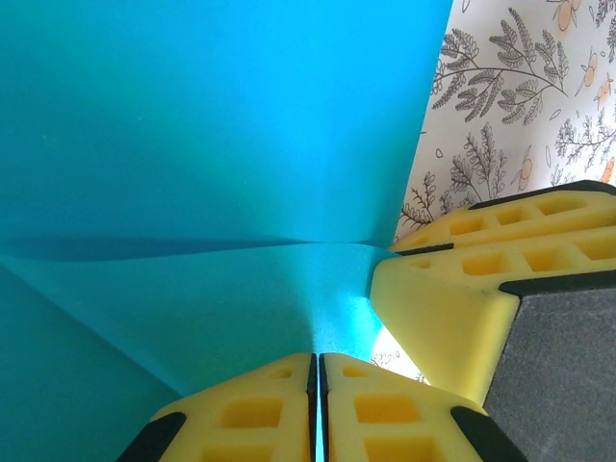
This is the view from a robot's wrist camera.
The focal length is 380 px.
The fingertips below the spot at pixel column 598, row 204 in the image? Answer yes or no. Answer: yes
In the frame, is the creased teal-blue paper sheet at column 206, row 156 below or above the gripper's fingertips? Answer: above
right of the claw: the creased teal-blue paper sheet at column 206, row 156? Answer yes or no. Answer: no
